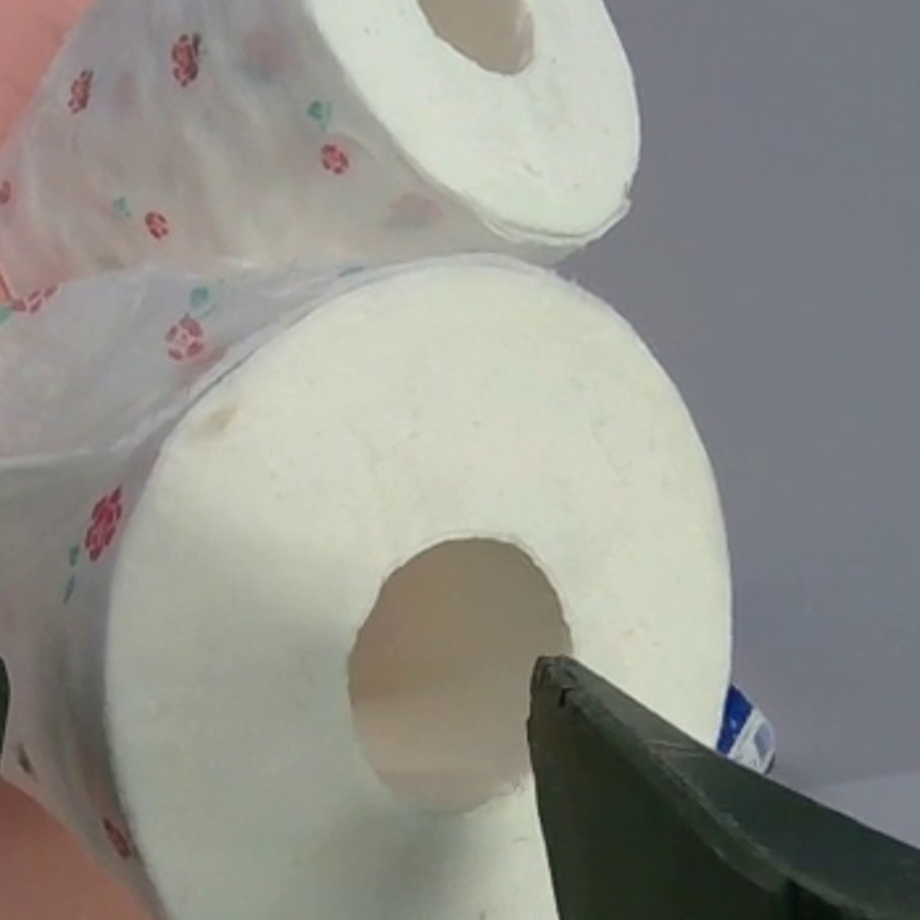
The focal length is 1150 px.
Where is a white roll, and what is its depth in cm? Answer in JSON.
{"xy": [333, 96], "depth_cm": 19.8}
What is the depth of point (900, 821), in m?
1.001
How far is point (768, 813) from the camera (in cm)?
9.1
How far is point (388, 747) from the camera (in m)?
0.167
